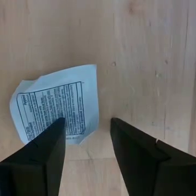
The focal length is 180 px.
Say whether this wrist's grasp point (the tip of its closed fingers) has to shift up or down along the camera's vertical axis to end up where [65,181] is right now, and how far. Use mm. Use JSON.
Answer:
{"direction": "down", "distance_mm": 37}

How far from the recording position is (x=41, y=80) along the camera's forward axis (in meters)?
0.091

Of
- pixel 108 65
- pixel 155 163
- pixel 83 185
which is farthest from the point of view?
pixel 83 185

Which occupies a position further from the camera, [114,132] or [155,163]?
[114,132]

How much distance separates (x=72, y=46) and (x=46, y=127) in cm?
4.8

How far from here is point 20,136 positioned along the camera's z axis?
100 mm

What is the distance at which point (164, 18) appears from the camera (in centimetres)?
8.5

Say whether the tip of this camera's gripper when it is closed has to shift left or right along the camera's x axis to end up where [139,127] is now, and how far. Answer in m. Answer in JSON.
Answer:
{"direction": "right", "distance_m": 0.027}

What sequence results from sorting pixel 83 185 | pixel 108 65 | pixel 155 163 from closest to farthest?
1. pixel 155 163
2. pixel 108 65
3. pixel 83 185

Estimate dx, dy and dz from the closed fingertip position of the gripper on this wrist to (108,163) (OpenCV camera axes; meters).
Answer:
(0.009, 0.023, 0.002)

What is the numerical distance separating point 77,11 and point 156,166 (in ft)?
0.239

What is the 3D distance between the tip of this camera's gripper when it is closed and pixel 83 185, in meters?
0.041

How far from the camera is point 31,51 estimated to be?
0.281ft

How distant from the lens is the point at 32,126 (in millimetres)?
99

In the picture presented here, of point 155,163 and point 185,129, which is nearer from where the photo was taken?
point 155,163

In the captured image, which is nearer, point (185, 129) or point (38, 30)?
point (38, 30)

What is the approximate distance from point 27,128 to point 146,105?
68 mm

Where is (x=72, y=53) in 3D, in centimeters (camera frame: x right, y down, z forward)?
(-1.3, -2.2, 8.7)

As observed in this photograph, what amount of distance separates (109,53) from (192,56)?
0.133 feet

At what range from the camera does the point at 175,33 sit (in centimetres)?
8.7

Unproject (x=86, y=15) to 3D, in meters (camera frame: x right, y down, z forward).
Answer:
(-0.006, -0.038, 0.081)

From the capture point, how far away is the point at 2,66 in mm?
87

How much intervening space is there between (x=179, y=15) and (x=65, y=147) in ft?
0.282

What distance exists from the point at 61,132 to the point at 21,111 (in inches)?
1.11

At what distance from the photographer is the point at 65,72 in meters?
0.090

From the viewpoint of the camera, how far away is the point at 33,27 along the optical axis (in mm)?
81

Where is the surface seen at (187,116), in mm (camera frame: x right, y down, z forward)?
(49, 10, 105)
